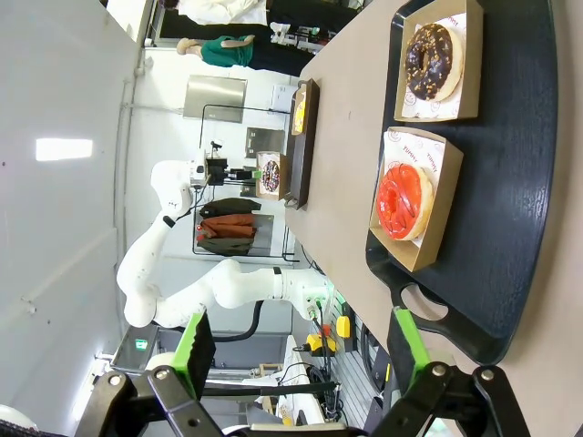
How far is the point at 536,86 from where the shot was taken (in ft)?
0.669

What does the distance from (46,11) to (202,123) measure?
2.592 metres

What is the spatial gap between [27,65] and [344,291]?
2.508 metres

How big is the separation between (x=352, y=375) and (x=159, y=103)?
4.070 metres

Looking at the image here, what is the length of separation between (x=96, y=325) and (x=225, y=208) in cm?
218.6

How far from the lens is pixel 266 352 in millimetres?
4682

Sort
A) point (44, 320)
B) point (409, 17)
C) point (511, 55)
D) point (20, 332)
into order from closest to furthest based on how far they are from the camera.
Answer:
1. point (511, 55)
2. point (409, 17)
3. point (20, 332)
4. point (44, 320)

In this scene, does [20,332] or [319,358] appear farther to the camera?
[20,332]

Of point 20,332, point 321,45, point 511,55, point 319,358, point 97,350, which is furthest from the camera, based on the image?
point 97,350

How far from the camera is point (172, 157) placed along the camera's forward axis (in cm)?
404.8

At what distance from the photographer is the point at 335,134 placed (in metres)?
0.734

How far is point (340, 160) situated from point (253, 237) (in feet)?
12.378

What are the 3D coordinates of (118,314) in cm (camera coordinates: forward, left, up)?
(392.7, 234.3, -119.2)

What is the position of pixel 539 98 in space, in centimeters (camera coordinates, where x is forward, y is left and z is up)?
(20.2, -20.3, 10.5)

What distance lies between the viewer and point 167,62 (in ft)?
12.274

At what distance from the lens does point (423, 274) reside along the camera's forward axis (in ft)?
1.213

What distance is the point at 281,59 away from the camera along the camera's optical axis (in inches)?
104.98

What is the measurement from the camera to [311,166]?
0.912 meters

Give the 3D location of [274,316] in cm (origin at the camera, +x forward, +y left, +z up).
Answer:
(477.8, 26.4, -133.9)

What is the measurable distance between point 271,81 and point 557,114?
14.200 ft

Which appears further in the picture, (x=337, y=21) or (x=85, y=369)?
(x=85, y=369)

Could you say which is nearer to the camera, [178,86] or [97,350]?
[97,350]

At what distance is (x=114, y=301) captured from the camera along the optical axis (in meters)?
3.788
